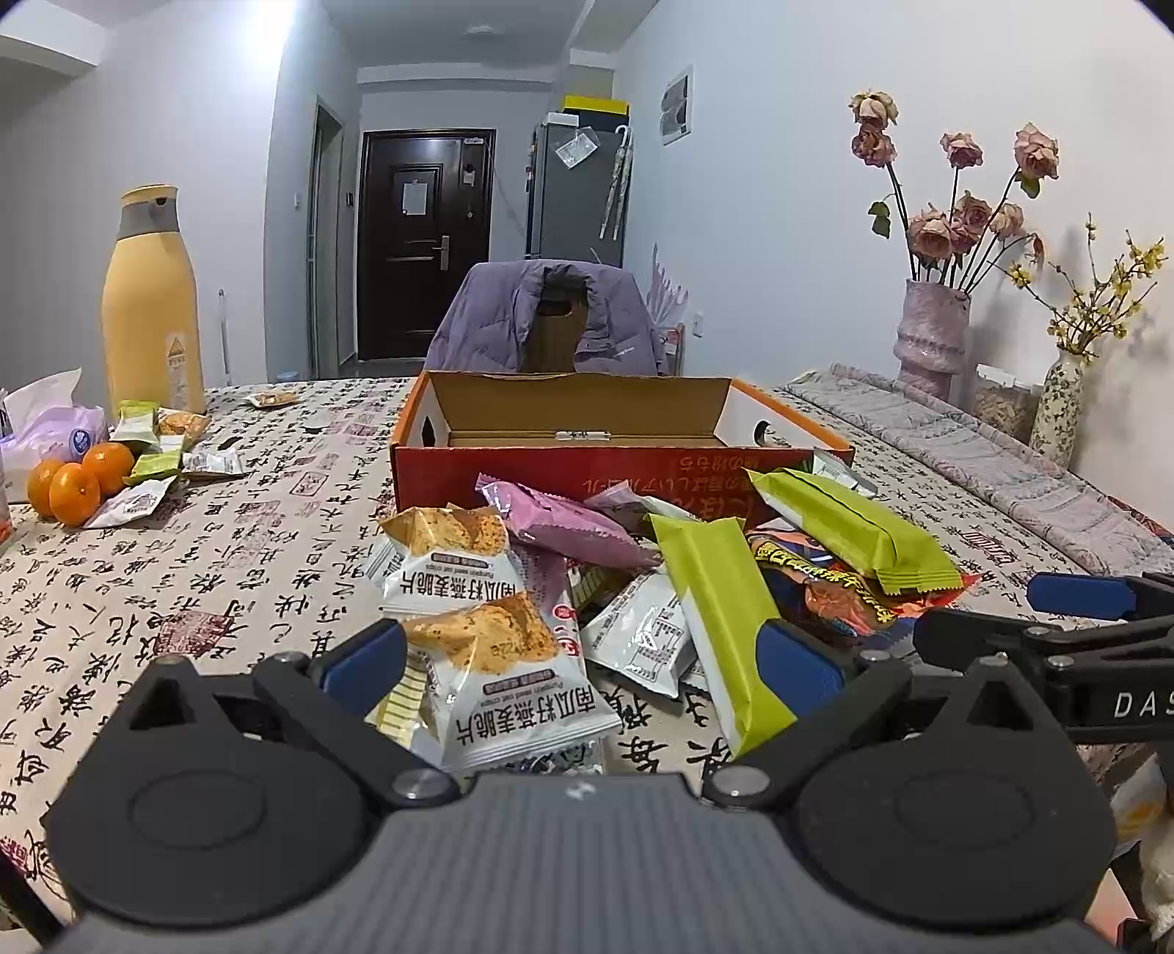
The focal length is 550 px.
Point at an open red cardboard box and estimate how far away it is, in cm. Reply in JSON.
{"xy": [514, 470], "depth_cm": 32.9}
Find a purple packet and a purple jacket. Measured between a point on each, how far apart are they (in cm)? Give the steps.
Purple packet: at (558, 525), depth: about 25.4 cm
Purple jacket: at (487, 321), depth: about 129.7 cm
Difference in the image plane: about 48.8 cm
Depth difference = 129.7 - 25.4 = 104.3 cm
Straight-line distance = sqrt(difference in the image plane^2 + depth difference^2) = sqrt(48.8^2 + 104.3^2) = 115.2 cm
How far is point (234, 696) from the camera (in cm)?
7.8
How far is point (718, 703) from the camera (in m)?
0.210
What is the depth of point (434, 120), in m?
3.819
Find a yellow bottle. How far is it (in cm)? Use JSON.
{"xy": [151, 309], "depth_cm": 47.2}
